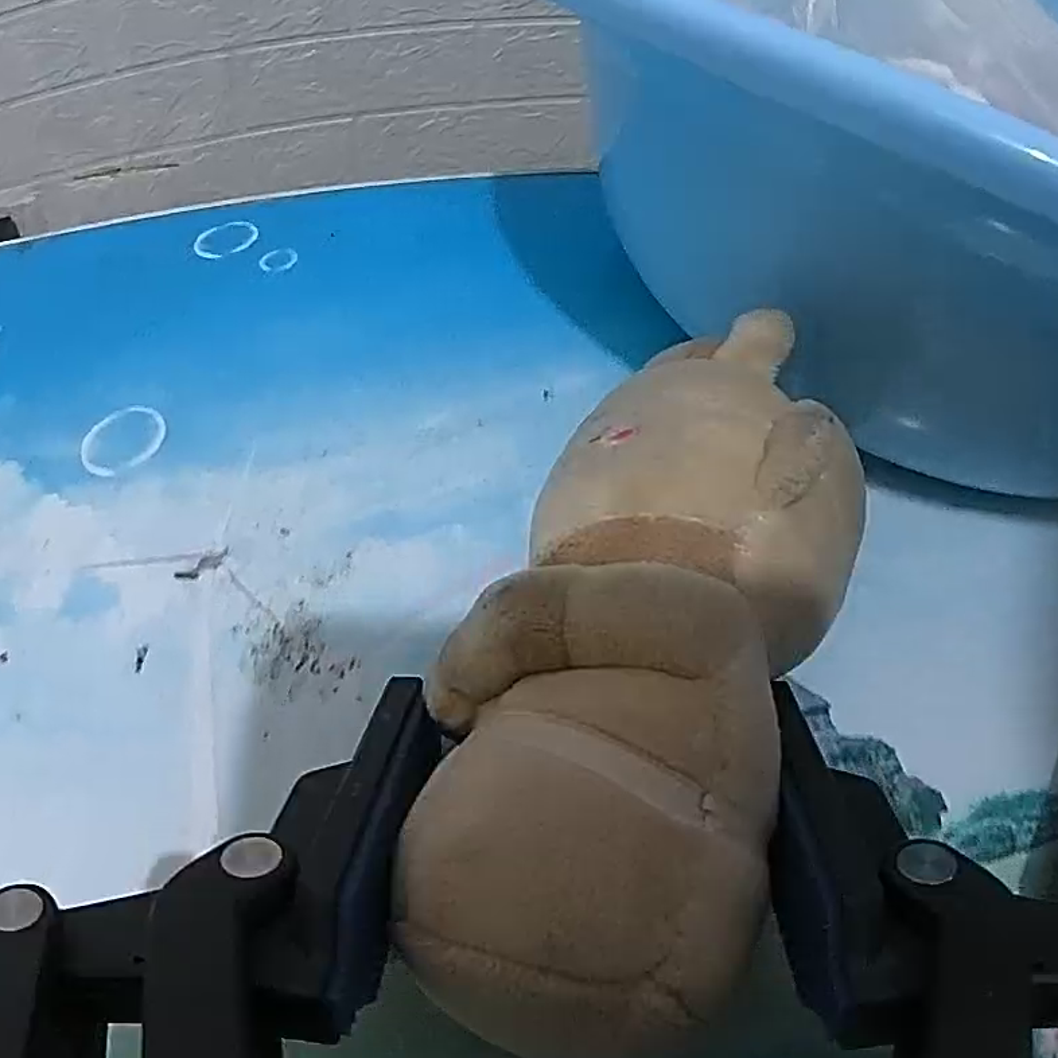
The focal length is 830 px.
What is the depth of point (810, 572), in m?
0.11
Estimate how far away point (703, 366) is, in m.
0.12
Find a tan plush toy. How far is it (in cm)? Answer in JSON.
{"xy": [580, 858], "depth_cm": 7.4}
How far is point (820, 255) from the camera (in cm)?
13.3
